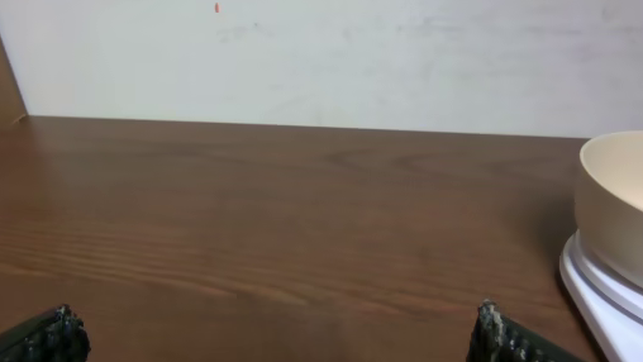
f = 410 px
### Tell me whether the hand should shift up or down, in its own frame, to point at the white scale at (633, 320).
down

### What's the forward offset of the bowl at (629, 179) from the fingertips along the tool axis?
approx. 0.235 m

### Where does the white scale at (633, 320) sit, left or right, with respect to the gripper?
right

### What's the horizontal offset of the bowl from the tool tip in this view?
right: 0.288 m

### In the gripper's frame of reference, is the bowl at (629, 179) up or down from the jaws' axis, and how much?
down: 0.066 m

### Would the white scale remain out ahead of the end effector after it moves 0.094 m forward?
yes

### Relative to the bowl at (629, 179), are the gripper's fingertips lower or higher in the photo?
lower

